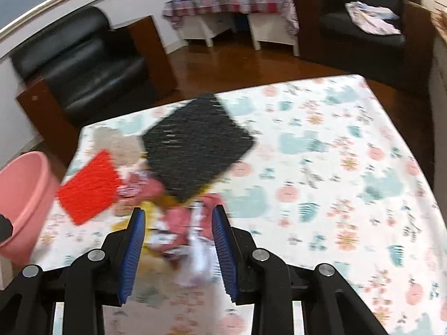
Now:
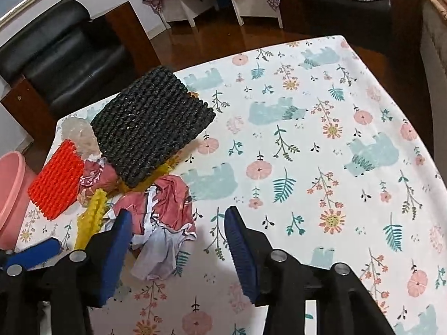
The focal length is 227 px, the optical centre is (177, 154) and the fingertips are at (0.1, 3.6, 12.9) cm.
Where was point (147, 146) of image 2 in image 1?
[194, 166]
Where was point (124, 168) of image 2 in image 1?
[173, 184]
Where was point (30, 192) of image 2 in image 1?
[58, 196]
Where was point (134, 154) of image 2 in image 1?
[182, 172]
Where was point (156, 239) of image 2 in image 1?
[196, 250]
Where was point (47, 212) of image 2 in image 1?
[75, 217]
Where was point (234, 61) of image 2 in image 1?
[264, 92]
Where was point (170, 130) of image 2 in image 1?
[215, 153]
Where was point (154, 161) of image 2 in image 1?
[201, 180]
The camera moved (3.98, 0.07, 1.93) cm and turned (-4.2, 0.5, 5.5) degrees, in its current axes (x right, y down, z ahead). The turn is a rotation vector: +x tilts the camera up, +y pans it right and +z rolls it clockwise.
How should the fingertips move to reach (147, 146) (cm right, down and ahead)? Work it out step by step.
Same point in image 1: (194, 166)
Lens distortion: small
Corrected for the turn = (194, 166) rotated by (4.2, -0.5, -5.5) degrees = (192, 148)
Shift in x = 192 - 147 = 45 px
Pixels from centre = 192 - 177 = 15 px
Depth = (focal length * move right - pixels from centre * move ahead) / shift = (227 * 3.98 - 15 * 1.93) / 45 = (903.46 - 28.95) / 45 = 874.51 / 45 = 19.4 cm
Right of the camera = (x - centre x) * depth / focal length = (147 - 177) * 19.4 / 227 = -2.6 cm
Down from the camera = (y - centre y) * depth / focal length = (146 - 154) * 19.4 / 227 = -0.7 cm
From the fingertips = (right, down, depth) - fingertips = (-2.6, -0.7, 19.4) - (0.1, 3.6, 12.9) = (-2.7, -4.3, 6.5) cm
Between the fingers? no
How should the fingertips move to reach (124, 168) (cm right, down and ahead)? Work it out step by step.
Same point in image 1: (173, 184)
Lens distortion: small
Corrected for the turn = (173, 184) rotated by (4.2, -0.5, -5.5) degrees = (173, 168)
Shift in x = 173 - 124 = 49 px
Pixels from centre = 173 - 177 = -4 px
Depth = (focal length * move right - pixels from centre * move ahead) / shift = (227 * 3.98 - (-4) * 1.93) / 49 = (903.46 - (-7.72)) / 49 = 911.18 / 49 = 18.6 cm
Right of the camera = (x - centre x) * depth / focal length = (124 - 177) * 18.6 / 227 = -4.3 cm
Down from the camera = (y - centre y) * depth / focal length = (168 - 154) * 18.6 / 227 = 1.1 cm
From the fingertips = (right, down, depth) - fingertips = (-4.3, 1.1, 18.6) - (0.1, 3.6, 12.9) = (-4.4, -2.5, 5.7) cm
Between the fingers? no
